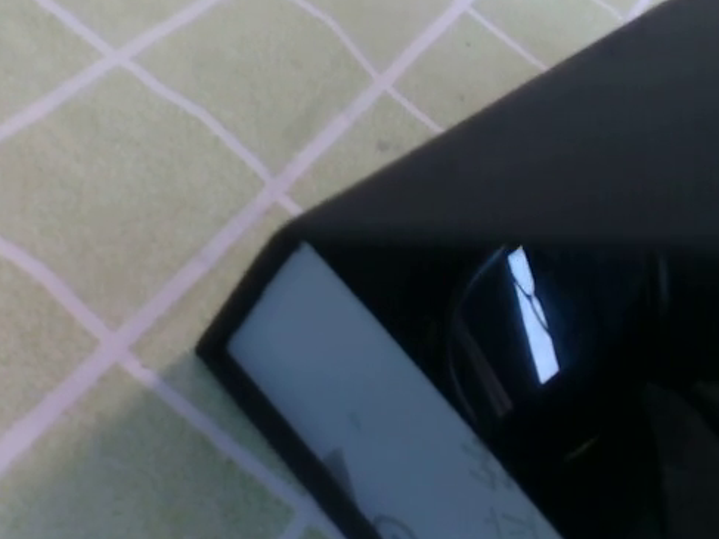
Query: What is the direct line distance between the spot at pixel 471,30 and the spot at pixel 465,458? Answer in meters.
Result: 0.133
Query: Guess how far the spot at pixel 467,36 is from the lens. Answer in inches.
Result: 8.7
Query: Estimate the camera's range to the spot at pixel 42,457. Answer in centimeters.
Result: 12.2
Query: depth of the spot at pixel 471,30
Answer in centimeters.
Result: 22.3
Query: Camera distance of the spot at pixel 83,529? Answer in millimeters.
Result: 120
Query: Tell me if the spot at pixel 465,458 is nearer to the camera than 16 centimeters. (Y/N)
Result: Y.
